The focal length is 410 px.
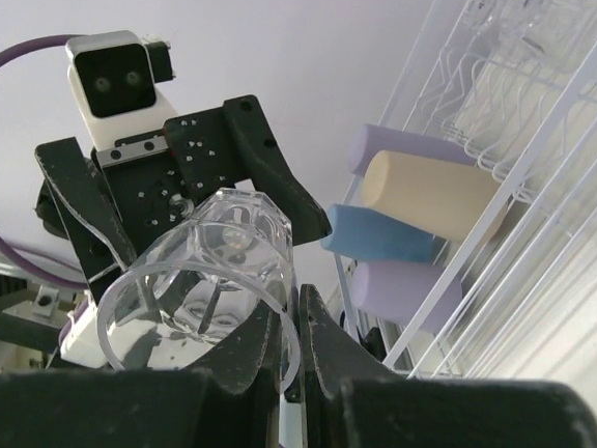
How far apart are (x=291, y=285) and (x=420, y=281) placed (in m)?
0.335

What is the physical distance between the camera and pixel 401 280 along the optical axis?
16.93 inches

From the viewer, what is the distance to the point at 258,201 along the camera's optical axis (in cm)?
17.0

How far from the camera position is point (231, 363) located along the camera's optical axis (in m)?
0.078

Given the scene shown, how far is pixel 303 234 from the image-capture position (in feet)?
0.688

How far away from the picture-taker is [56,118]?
66.0 cm

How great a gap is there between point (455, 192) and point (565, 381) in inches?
7.30

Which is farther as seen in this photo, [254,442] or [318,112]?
[318,112]

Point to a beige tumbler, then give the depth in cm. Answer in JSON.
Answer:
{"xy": [438, 192], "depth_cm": 39.4}

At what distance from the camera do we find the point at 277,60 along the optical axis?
0.617m

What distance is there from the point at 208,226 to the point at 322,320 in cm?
5.4

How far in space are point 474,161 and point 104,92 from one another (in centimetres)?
38.7

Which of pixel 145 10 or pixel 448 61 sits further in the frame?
pixel 145 10

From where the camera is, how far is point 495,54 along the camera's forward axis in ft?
1.772

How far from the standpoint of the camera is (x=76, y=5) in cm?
57.0

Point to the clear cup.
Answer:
[202,280]

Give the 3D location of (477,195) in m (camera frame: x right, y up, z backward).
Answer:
(0.176, 0.028, -0.397)

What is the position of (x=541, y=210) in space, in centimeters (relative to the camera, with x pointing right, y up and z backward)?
(23.5, 1.3, -38.8)

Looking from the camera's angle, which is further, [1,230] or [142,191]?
[1,230]
